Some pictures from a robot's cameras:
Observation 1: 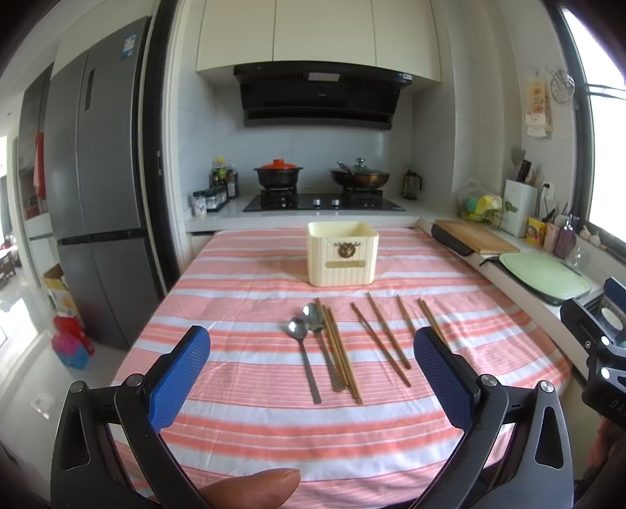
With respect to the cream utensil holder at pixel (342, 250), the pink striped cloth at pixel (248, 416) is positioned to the left in the frame.
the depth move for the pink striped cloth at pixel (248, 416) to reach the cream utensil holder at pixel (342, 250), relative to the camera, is farther
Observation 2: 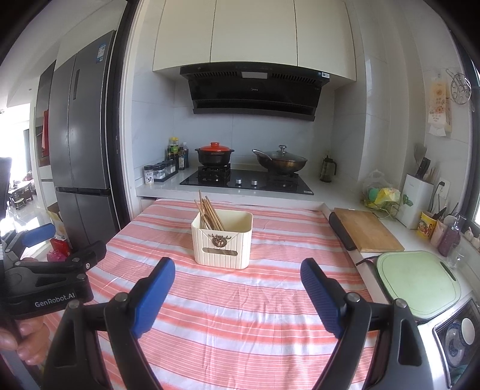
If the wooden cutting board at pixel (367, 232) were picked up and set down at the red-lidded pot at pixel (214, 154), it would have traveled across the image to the left.
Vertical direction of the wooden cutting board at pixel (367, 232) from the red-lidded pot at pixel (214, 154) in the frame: down
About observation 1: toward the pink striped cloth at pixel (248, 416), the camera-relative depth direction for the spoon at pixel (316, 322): closer
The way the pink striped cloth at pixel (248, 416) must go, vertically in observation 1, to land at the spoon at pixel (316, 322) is up.
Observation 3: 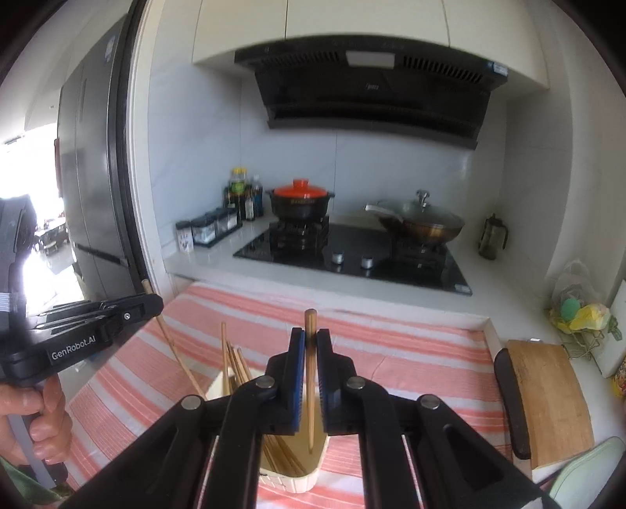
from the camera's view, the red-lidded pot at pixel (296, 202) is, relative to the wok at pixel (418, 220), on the left.
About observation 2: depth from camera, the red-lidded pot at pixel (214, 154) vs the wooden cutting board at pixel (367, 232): farther
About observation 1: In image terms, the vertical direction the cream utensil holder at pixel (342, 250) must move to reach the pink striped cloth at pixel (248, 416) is down.
